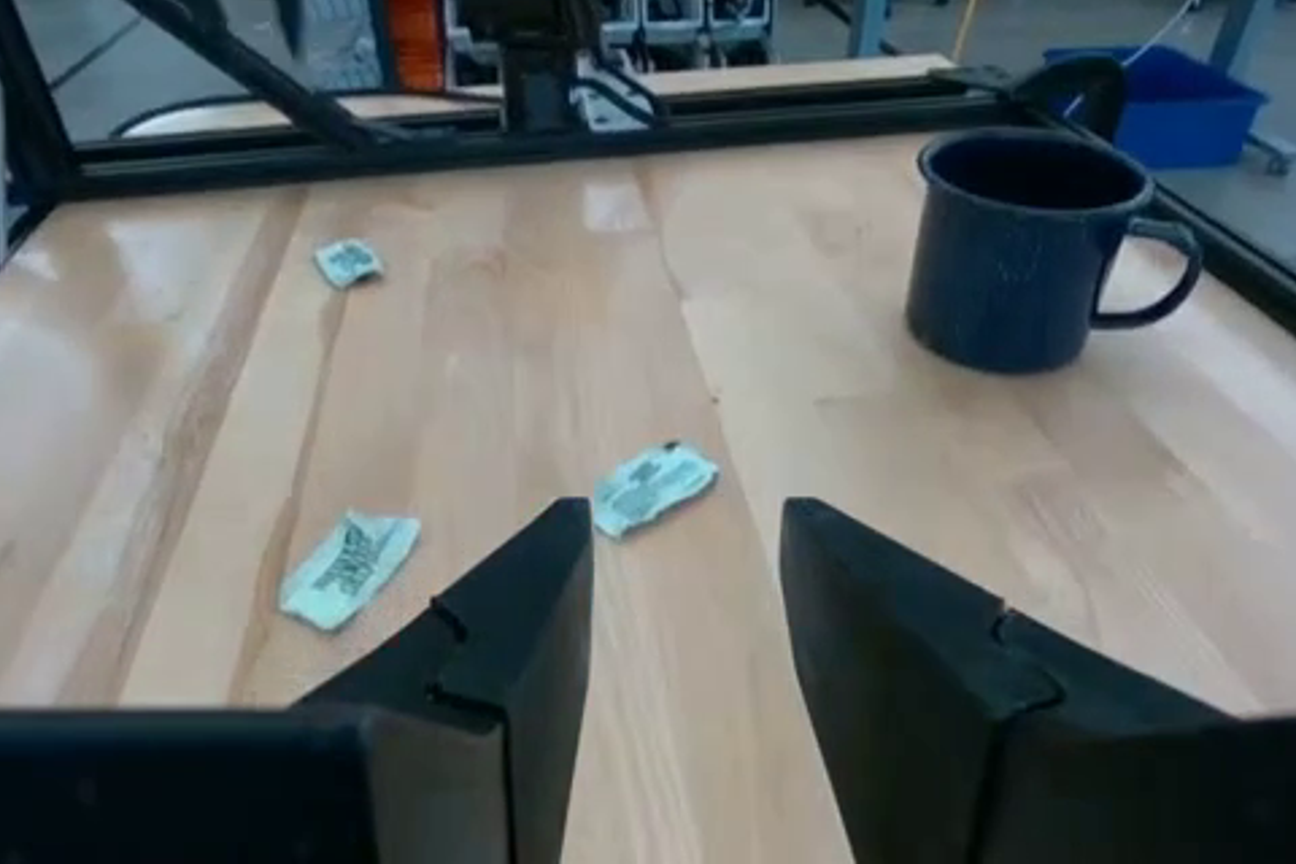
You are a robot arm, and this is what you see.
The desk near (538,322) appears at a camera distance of 47.5 centimeters.
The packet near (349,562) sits 33.8 centimeters from the camera.
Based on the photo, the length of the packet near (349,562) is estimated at 5.3 centimeters.
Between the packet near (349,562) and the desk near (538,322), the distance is 18.3 centimeters.
